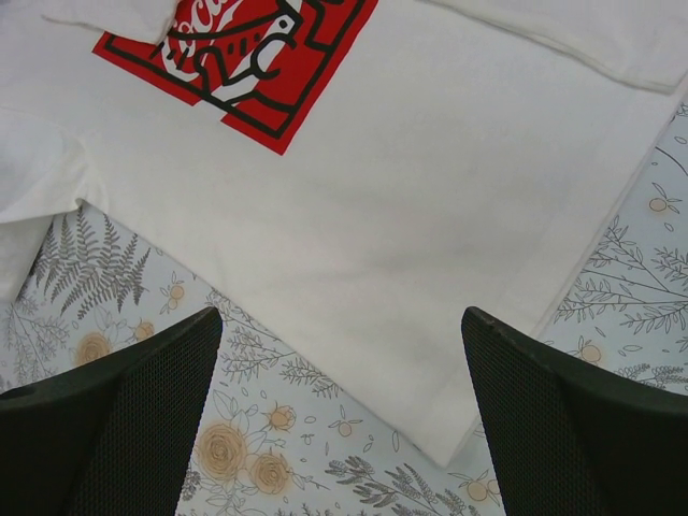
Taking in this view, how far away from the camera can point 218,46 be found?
36.9cm

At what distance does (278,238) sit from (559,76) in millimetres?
223

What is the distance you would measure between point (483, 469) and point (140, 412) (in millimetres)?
227

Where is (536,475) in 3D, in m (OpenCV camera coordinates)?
(0.042, 0.046, 0.091)

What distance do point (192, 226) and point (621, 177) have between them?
1.014 ft

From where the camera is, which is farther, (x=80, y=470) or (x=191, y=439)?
(x=191, y=439)

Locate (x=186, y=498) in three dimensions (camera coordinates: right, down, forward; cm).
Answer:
(-11.7, 17.5, 31.0)

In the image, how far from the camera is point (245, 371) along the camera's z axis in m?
0.312

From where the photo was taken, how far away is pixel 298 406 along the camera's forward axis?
29.5 centimetres

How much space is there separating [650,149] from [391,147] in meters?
0.161

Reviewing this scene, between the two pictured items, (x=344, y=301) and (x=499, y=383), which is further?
(x=344, y=301)

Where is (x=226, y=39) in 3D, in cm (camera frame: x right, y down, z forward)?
(-10.4, -19.6, 36.8)

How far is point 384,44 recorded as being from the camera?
32.0 centimetres

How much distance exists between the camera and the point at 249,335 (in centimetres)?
31.6

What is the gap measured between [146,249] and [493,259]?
27.9 centimetres

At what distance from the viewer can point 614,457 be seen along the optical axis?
6.5cm

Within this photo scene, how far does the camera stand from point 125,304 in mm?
356

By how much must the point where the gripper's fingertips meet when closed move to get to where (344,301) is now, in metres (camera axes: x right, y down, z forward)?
(0.001, 0.008, 0.148)

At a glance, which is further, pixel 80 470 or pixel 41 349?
pixel 41 349

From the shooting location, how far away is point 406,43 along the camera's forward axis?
314mm

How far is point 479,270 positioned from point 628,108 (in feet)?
0.446

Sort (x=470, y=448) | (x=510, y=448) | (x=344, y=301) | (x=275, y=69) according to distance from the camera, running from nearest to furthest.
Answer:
1. (x=510, y=448)
2. (x=470, y=448)
3. (x=344, y=301)
4. (x=275, y=69)

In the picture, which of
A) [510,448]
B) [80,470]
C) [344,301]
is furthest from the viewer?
[344,301]

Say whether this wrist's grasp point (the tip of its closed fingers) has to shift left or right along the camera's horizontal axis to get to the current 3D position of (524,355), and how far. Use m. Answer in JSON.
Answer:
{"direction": "right", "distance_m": 0.043}

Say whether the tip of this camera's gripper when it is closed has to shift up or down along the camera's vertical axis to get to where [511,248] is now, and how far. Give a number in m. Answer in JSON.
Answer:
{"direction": "up", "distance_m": 0.028}

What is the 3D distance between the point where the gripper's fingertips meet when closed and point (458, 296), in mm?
146

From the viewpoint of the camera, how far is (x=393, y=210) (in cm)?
29.7
